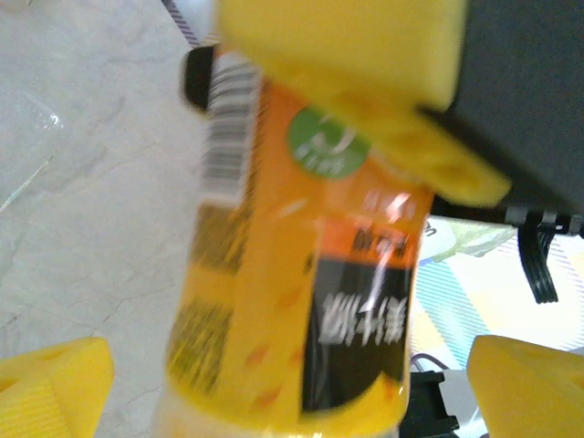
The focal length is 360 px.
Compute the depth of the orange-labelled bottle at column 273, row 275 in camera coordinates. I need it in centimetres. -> Approx. 7.0 centimetres
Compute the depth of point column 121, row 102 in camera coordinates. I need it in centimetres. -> Approx. 43.9 centimetres
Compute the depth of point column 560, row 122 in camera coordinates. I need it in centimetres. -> Approx. 5.7 centimetres
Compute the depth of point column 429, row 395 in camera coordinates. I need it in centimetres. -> Approx. 39.8 centimetres
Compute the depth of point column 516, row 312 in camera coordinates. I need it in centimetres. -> Approx. 62.1 centimetres
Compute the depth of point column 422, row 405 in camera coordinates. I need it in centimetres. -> Approx. 39.0 centimetres
